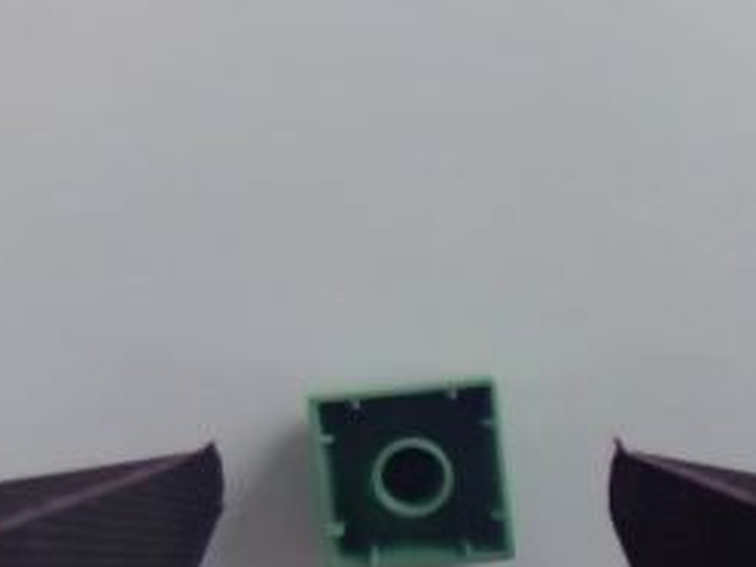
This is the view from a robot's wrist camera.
Q: What's the minimum gripper opening that fits around the green brick at (403, 440)?
A: Around 31 millimetres across.
Q: What's the depth of the green brick at (403, 440) in this frame?
A: Estimated at 114 millimetres.
